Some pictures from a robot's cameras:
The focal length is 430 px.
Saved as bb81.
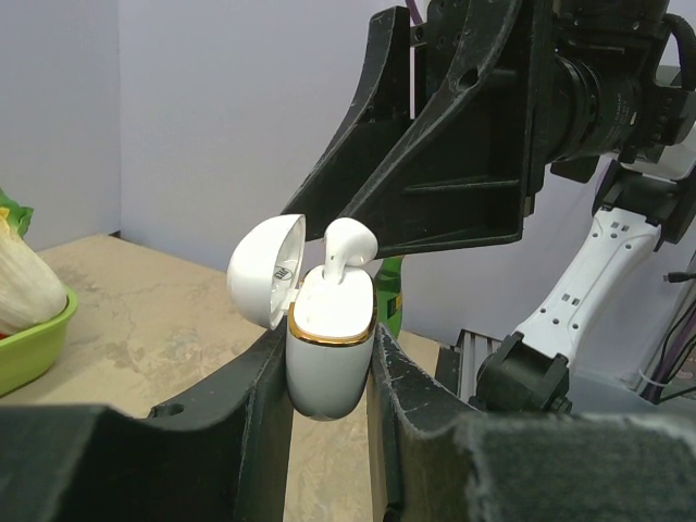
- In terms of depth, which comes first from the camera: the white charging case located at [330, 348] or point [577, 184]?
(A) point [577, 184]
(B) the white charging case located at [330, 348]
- B
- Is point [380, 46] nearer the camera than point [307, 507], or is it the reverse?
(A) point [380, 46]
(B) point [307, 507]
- A
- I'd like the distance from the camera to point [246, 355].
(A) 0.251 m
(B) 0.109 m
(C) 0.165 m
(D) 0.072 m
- B
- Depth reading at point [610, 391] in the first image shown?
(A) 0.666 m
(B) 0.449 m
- A
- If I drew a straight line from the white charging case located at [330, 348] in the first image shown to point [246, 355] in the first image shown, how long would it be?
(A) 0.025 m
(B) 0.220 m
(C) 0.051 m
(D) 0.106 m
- A
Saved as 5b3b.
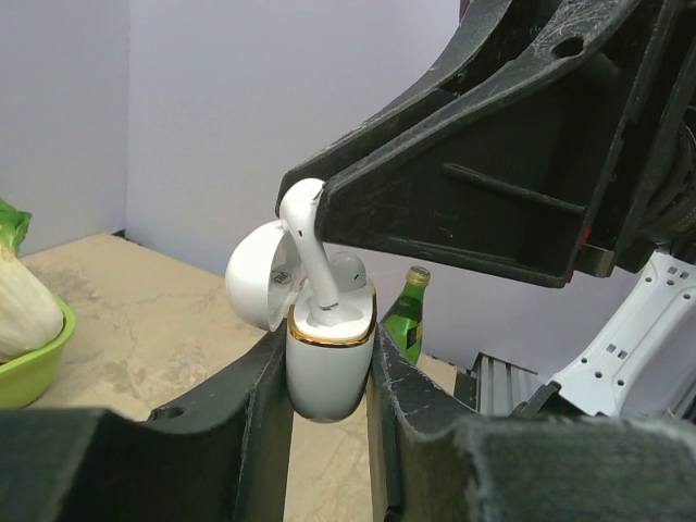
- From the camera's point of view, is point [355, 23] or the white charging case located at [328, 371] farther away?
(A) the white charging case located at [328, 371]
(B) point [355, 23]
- B
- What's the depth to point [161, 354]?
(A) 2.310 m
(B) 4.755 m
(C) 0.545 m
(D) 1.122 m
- C
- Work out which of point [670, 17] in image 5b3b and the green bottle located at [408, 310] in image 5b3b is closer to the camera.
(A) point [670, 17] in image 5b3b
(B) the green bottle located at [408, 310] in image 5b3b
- A
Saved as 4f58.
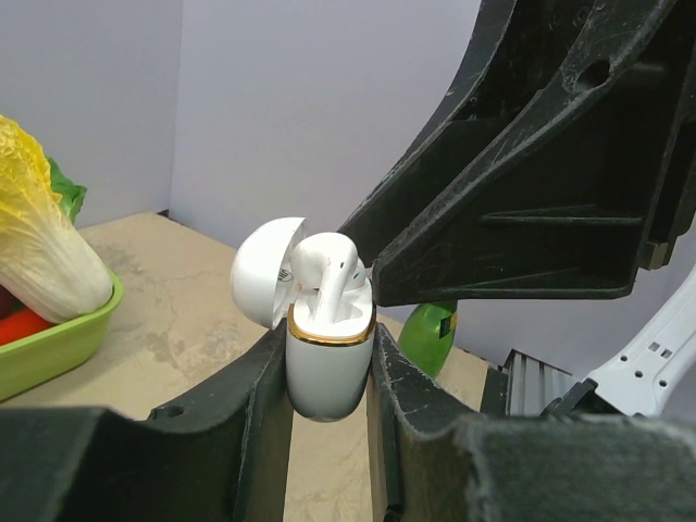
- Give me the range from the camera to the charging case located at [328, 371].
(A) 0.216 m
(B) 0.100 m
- B
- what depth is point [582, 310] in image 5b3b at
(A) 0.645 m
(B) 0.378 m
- A
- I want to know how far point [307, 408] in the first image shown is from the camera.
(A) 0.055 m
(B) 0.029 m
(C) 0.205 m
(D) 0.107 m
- D
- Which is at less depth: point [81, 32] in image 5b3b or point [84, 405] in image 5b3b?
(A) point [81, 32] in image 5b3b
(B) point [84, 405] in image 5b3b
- B
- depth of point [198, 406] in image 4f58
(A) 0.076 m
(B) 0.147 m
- A
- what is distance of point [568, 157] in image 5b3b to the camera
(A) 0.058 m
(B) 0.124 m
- B
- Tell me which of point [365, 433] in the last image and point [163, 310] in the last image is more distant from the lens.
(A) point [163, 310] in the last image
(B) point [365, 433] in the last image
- A
